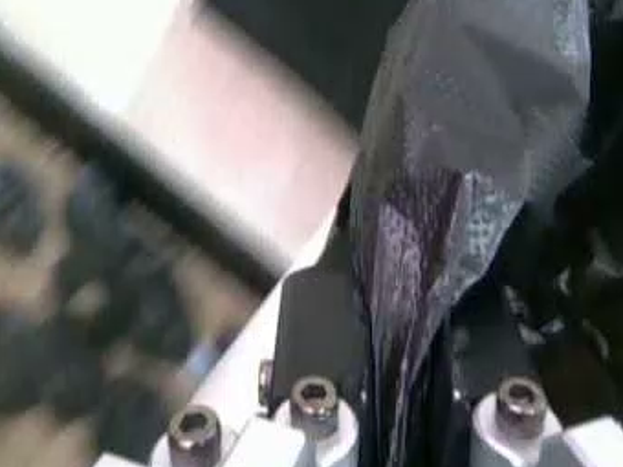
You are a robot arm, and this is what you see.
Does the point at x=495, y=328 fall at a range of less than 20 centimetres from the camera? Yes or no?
yes

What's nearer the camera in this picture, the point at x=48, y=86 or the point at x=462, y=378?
point at x=462, y=378

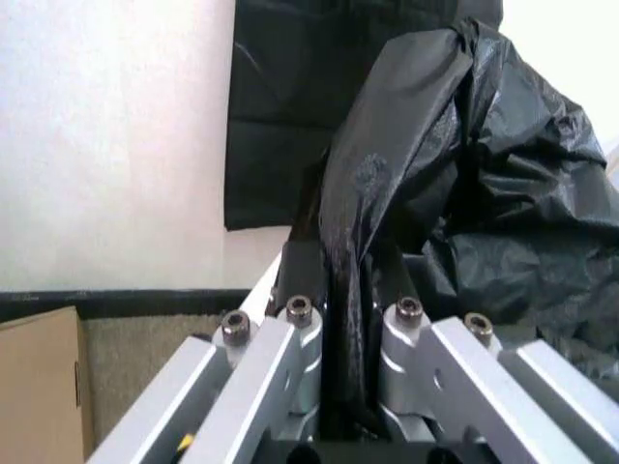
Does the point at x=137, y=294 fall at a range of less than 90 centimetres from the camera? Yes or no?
yes

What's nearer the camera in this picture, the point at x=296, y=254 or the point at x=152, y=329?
point at x=296, y=254

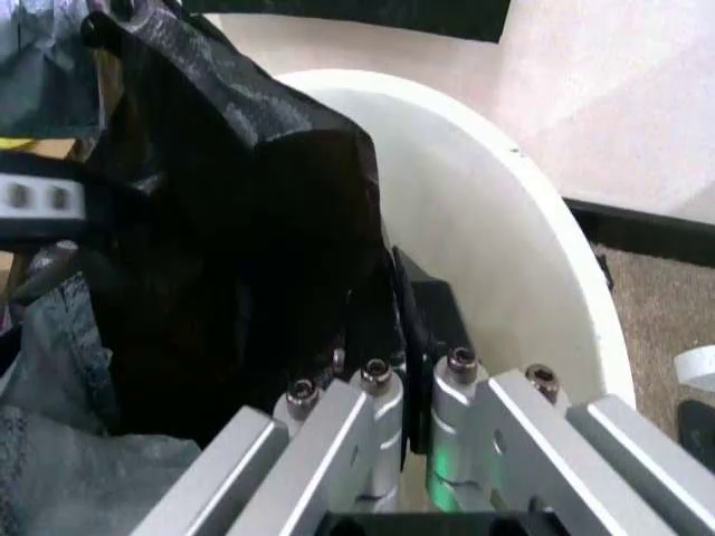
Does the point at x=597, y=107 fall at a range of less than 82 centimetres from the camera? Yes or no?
yes

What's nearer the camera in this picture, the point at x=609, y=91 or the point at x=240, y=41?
point at x=609, y=91

